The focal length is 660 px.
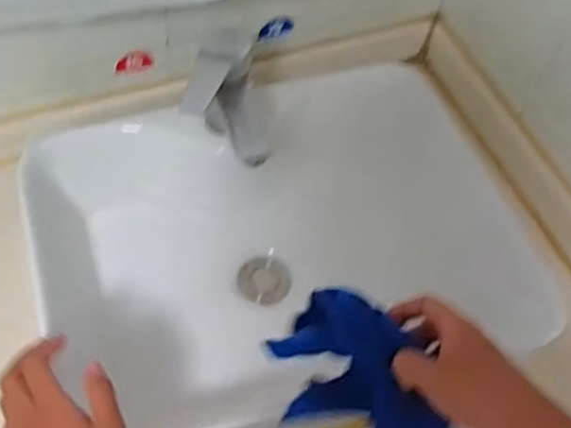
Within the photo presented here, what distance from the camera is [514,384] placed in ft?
1.433

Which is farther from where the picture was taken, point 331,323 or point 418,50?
point 418,50

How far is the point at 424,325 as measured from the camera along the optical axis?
1.741ft

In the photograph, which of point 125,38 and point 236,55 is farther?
point 125,38

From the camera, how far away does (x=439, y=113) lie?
782 mm

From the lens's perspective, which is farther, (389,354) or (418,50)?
(418,50)

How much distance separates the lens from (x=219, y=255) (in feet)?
2.482

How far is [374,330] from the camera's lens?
50.2 centimetres

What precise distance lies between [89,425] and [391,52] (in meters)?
0.703

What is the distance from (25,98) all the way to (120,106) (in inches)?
4.93

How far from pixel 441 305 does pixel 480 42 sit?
511 millimetres

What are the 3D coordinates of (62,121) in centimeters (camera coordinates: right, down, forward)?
(-29.0, -12.1, 82.7)

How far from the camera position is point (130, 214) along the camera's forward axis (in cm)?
71.5

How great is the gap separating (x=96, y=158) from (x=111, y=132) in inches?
1.26

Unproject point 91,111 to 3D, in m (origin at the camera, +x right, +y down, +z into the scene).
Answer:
(-0.254, -0.135, 0.837)

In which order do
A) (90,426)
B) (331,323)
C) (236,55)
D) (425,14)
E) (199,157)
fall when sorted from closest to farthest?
(90,426), (331,323), (236,55), (199,157), (425,14)

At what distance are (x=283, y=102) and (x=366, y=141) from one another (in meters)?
0.106

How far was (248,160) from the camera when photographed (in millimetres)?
630

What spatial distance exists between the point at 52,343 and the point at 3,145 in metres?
0.385

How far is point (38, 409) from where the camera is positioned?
469 mm

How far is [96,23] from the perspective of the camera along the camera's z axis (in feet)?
2.496

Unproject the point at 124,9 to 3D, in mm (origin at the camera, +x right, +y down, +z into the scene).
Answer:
(-193, -244, 767)

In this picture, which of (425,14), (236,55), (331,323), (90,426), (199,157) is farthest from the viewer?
(425,14)
